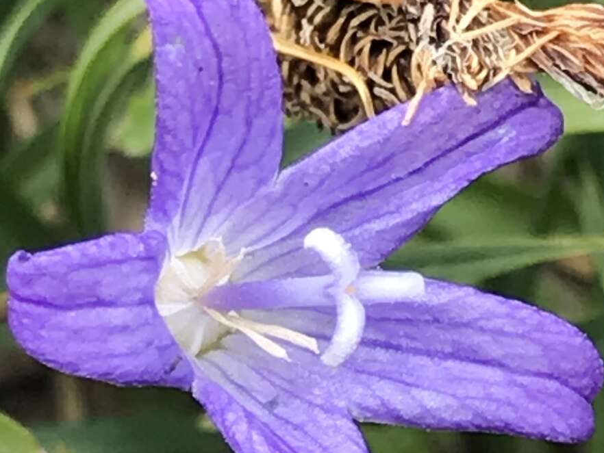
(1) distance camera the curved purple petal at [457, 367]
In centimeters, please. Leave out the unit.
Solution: 8.9
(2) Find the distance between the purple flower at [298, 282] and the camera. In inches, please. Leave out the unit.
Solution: 3.5
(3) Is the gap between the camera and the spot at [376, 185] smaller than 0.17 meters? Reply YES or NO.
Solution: YES.
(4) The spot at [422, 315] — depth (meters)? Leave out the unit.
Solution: 0.089
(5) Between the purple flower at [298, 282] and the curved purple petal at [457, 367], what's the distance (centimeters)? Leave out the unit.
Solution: 0.8
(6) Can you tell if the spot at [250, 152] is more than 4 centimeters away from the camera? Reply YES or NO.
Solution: YES.
